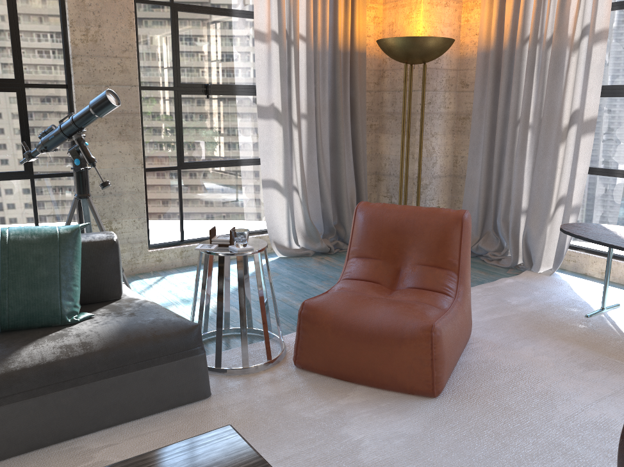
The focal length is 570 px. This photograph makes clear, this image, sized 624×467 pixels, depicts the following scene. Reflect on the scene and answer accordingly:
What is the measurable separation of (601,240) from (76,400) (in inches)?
117

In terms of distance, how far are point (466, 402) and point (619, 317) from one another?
1.66m

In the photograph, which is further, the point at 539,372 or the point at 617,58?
the point at 617,58

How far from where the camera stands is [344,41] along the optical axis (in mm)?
5046

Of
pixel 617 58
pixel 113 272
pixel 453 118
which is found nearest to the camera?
pixel 113 272

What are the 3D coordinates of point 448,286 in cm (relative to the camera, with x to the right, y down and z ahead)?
(72, 28, 300)

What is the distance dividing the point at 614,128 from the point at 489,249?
4.41 ft

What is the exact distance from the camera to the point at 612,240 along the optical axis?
3416 millimetres

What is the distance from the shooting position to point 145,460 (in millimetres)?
1640

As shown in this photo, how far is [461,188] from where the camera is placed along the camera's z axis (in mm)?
5514

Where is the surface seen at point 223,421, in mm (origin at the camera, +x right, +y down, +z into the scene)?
(-373, 800, 2409)

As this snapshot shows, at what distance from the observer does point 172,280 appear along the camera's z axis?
4.34m

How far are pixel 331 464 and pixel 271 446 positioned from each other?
0.26 m

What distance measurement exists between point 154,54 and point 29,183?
1325 millimetres

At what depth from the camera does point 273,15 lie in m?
4.63

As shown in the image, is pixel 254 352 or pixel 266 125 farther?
pixel 266 125

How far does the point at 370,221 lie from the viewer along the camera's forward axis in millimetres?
3246

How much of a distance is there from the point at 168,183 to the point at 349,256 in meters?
1.95

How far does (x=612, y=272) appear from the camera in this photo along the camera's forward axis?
173 inches

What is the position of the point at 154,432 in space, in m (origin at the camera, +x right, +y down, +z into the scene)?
(-0.64, 0.81, 2.33)

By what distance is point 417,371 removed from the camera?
2601 mm

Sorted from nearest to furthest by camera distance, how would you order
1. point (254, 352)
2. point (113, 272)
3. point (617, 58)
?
point (113, 272) < point (254, 352) < point (617, 58)

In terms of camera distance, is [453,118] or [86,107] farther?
[453,118]
